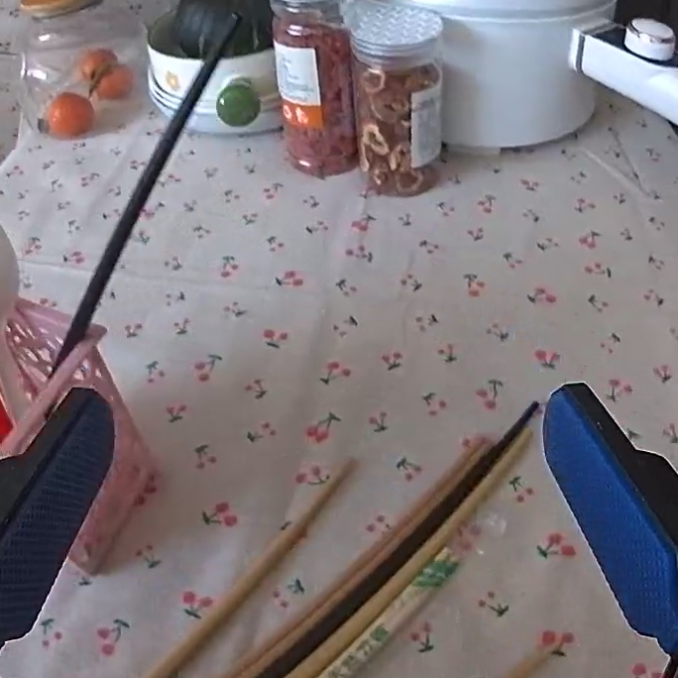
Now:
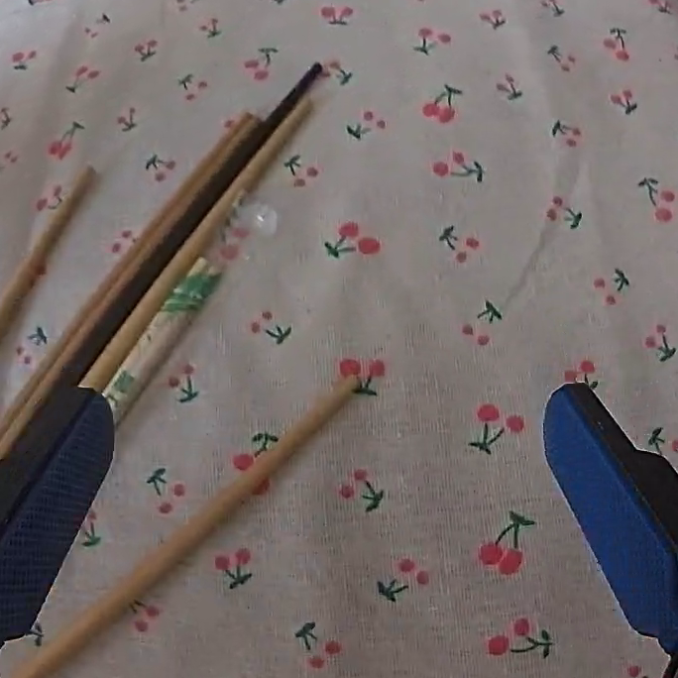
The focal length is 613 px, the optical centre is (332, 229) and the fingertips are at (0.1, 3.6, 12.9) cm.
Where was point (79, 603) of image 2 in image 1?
out of view
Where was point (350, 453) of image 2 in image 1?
out of view
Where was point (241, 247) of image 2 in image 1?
[474, 542]
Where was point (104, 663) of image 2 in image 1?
out of view
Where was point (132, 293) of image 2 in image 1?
[388, 568]
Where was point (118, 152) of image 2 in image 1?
[372, 449]
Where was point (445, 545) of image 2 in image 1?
out of view
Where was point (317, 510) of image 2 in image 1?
out of view
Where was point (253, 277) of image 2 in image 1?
[483, 566]
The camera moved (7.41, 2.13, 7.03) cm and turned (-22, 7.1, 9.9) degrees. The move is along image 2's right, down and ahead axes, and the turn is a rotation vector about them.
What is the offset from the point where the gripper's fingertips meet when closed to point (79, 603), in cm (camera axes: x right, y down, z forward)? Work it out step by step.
Same point in image 1: out of view, so can't triangulate
Estimated depth: about 14.9 cm
Right of the camera: about -7.7 cm
Down from the camera: about 11.4 cm
From the fingertips = (right, down, depth) - fingertips = (-7.7, 11.4, 14.9) - (0.1, 3.6, 12.9) = (-7.8, 7.8, 2.0) cm
Is that point where the fingertips would close? no
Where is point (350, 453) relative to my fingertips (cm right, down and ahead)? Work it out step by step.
Same point in image 1: out of view, so can't triangulate
Estimated depth: about 16.7 cm
Right of the camera: about 0.5 cm
Down from the camera: about 6.4 cm
From the fingertips = (right, down, depth) - fingertips = (0.5, 6.4, 16.7) - (0.1, 3.6, 12.9) = (0.4, 2.8, 3.8) cm
Is that point where the fingertips would close? no
